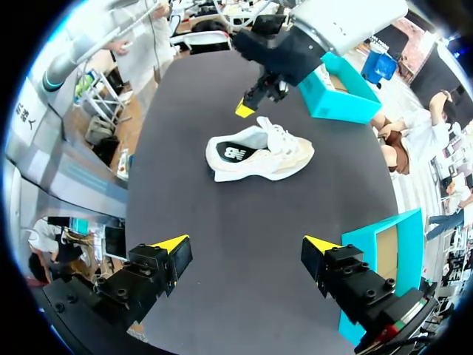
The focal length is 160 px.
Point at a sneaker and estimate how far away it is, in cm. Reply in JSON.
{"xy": [258, 154], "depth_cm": 32.2}
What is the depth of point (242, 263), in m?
0.349
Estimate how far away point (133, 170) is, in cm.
42.3
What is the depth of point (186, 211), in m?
0.388
